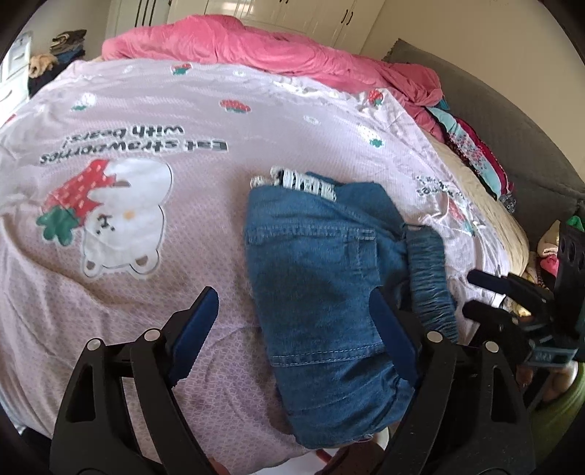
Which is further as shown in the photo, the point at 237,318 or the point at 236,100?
the point at 236,100

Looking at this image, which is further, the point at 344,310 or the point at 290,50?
the point at 290,50

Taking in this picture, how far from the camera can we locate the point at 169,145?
22.4 centimetres

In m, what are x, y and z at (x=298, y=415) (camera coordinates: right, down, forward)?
(0.004, 0.104, 0.097)

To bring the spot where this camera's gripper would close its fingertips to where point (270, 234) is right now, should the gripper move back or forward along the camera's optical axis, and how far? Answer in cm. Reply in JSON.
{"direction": "forward", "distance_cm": 3.0}

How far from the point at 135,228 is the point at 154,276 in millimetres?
47

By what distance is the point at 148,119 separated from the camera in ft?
0.784

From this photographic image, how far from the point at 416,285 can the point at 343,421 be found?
0.103 metres

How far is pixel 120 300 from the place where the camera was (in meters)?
0.113

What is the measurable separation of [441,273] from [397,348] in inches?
3.87

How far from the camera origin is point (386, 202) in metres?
0.246

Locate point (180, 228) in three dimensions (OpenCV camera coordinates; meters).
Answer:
(-0.088, -0.003, 0.164)

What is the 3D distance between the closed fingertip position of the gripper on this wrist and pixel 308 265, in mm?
24

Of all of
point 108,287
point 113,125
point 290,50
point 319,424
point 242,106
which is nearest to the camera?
point 319,424

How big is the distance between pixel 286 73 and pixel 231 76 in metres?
0.311

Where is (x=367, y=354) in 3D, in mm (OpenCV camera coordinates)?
(44, 71, 112)

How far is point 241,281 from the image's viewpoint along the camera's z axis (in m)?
0.155

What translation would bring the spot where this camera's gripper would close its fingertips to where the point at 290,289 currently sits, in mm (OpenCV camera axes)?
(-1, 0, 7)

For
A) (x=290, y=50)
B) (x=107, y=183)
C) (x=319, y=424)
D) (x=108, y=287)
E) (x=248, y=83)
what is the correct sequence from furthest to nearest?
(x=290, y=50)
(x=248, y=83)
(x=107, y=183)
(x=108, y=287)
(x=319, y=424)

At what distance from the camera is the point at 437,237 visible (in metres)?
0.158

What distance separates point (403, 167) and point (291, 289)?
1.278 feet

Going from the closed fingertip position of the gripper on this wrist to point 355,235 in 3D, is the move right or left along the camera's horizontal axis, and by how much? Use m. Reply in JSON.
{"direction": "right", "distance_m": 0.048}

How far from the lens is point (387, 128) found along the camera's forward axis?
0.551 meters

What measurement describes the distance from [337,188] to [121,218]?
20.7 centimetres

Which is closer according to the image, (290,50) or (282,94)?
(282,94)

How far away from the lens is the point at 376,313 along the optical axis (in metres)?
0.100

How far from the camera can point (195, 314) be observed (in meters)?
0.085
